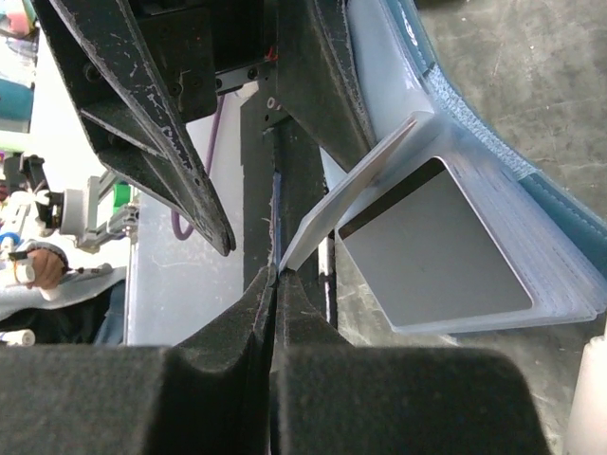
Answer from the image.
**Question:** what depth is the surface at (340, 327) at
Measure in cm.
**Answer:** roughly 28.3 centimetres

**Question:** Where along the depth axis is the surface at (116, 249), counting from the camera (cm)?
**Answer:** roughly 105.2 centimetres

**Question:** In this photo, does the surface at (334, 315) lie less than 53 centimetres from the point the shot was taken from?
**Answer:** yes

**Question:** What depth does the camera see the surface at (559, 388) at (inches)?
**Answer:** roughly 6.8 inches

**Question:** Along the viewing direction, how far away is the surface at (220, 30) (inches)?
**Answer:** roughly 7.2 inches

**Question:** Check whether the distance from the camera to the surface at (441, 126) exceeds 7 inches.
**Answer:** no

